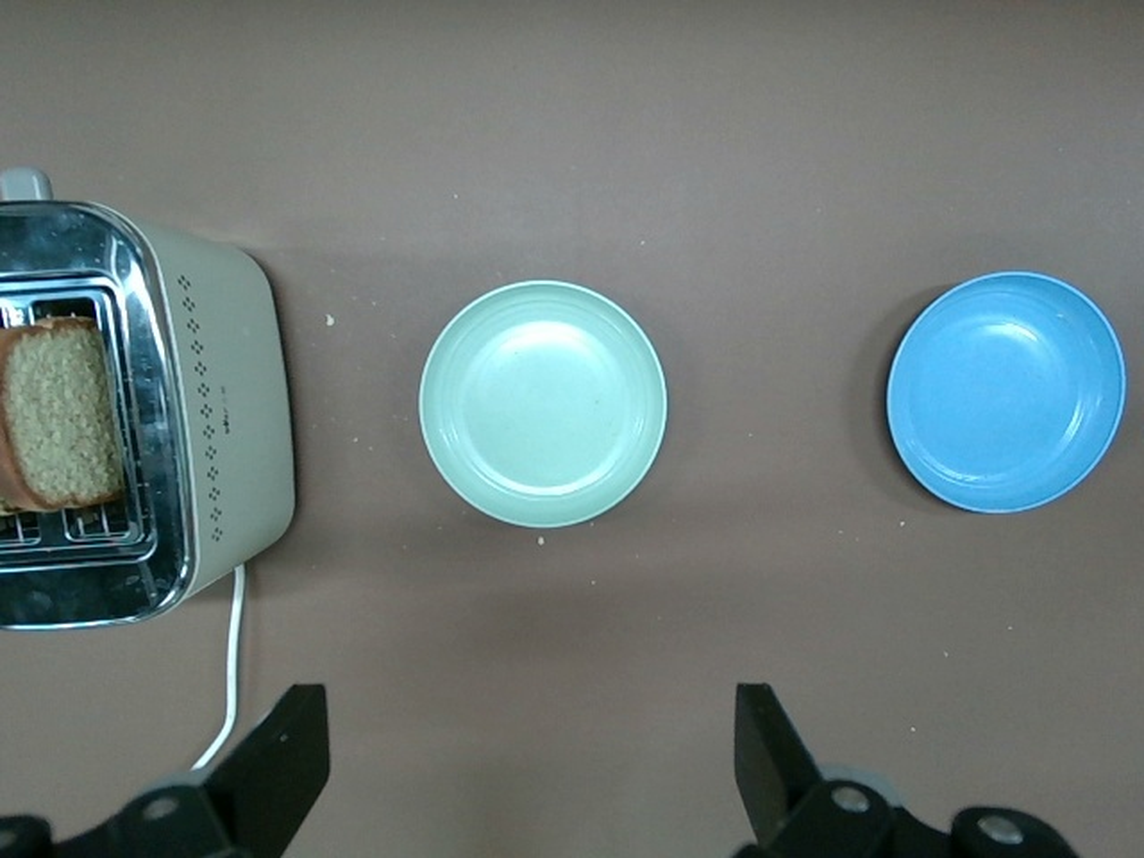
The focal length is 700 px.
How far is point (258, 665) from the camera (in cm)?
60.0
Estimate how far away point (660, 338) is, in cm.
57.2
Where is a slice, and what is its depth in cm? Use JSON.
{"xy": [61, 460], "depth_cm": 37.7}
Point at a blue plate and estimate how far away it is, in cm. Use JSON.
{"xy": [1007, 376], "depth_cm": 57.0}
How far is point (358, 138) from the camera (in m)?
0.548
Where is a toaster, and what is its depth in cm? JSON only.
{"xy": [181, 304], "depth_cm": 41.2}
